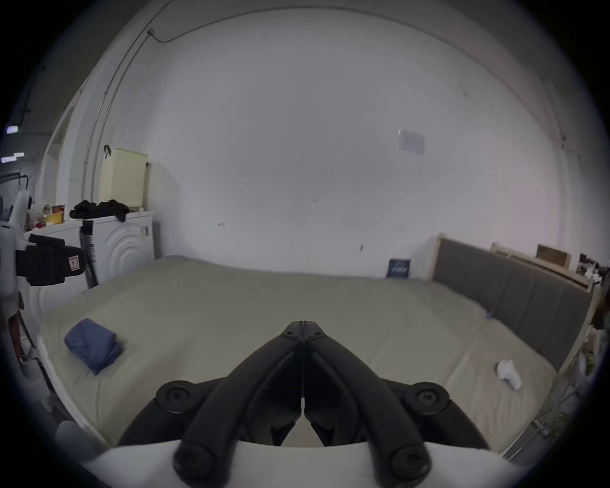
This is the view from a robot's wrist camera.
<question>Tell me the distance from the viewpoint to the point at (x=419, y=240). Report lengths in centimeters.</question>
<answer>Approx. 113.9cm.</answer>
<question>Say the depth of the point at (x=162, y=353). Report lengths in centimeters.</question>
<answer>Approx. 33.5cm.</answer>
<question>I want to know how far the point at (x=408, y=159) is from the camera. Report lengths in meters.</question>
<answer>Approx. 1.043m.</answer>
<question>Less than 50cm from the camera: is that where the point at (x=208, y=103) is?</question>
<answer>No.</answer>
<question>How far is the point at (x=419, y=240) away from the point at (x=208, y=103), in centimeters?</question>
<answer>Approx. 194.6cm.</answer>
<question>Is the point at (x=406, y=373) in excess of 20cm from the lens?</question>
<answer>Yes.</answer>
